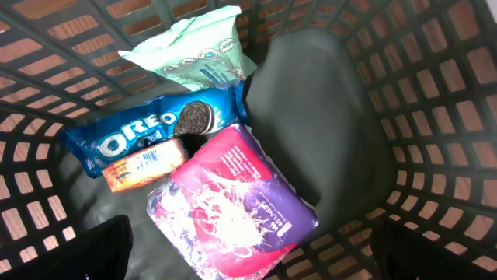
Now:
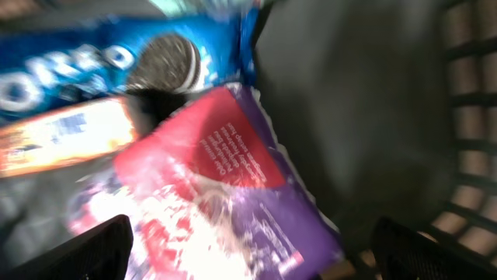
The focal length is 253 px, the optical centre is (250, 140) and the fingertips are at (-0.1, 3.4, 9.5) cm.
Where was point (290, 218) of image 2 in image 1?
[279, 198]
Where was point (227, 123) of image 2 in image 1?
[234, 146]
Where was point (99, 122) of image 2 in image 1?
[163, 154]
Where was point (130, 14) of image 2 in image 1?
[171, 93]
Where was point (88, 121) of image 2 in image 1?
[159, 154]
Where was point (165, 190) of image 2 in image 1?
[202, 188]
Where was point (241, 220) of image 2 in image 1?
[249, 202]
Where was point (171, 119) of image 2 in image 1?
[201, 148]
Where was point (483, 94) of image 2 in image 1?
[390, 110]
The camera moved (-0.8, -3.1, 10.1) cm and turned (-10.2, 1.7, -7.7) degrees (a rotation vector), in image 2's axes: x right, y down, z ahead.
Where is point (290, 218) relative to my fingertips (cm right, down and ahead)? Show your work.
In image 1: (279, 198)
Lens distortion: small
Corrected for the turn = (279, 198) rotated by (10.2, -1.7, 7.7) degrees = (266, 155)
Disparity in y = 155 - 218 = -63 px
Pixels from centre = 155 - 140 = 15 px
Depth = (focal length * move down - pixels from centre * move ahead) / disparity = (253 * (-3.1) - 15 * 10.1) / (-63) = (-784.3 - 151.5) / (-63) = -935.8 / (-63) = 14.9 cm
Right of the camera = (x - centre x) * depth / focal length = (290 - 250) * 14.9 / 253 = 2.4 cm
Down from the camera = (y - centre y) * depth / focal length = (218 - 140) * 14.9 / 253 = 4.6 cm
From the fingertips = (right, down, depth) - fingertips = (2.4, 4.6, 14.9) - (-0.1, 3.4, 9.5) = (2.5, 1.2, 5.4) cm
Would closing now pinch that exact spot? no
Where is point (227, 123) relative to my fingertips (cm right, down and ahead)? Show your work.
In image 1: (234, 146)
Lens distortion: small
Corrected for the turn = (234, 146) rotated by (10.2, -1.7, 7.7) degrees = (229, 98)
Disparity in y = 98 - 123 = -25 px
Pixels from centre = 98 - 140 = -42 px
Depth = (focal length * move down - pixels from centre * move ahead) / disparity = (253 * (-3.1) - (-42) * 10.1) / (-25) = (-784.3 - (-424.2)) / (-25) = -360.1 / (-25) = 14.4 cm
Right of the camera = (x - centre x) * depth / focal length = (227 - 250) * 14.4 / 253 = -1.3 cm
Down from the camera = (y - centre y) * depth / focal length = (123 - 140) * 14.4 / 253 = -1.0 cm
From the fingertips = (right, down, depth) - fingertips = (-1.3, -1.0, 14.4) - (-0.1, 3.4, 9.5) = (-1.2, -4.4, 4.9) cm
Would closing now pinch that exact spot? no
